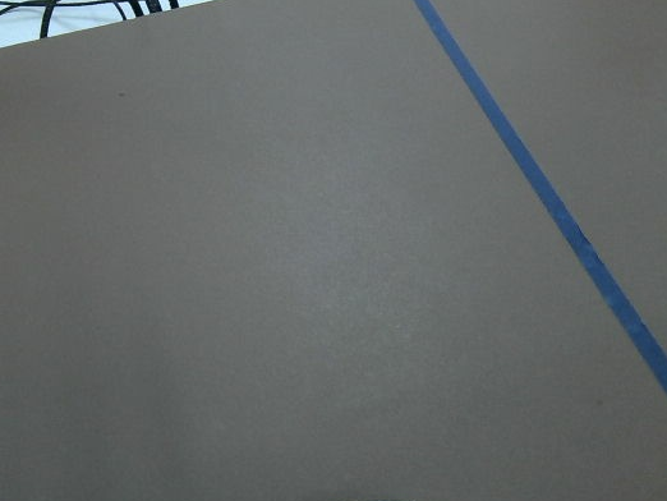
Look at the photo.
the spot at pixel x=404, y=79 depth value: 379 millimetres.
the spot at pixel x=285, y=122 depth value: 360 millimetres.
the spot at pixel x=24, y=398 depth value: 263 millimetres.
the spot at pixel x=4, y=51 depth value: 407 millimetres.
the spot at pixel x=345, y=331 depth value: 279 millimetres.
the spot at pixel x=542, y=120 depth value: 355 millimetres.
Euclidean distance the spot at pixel x=404, y=79 to the spot at pixel x=345, y=331: 181 millimetres.
range to the spot at pixel x=389, y=84: 377 millimetres.
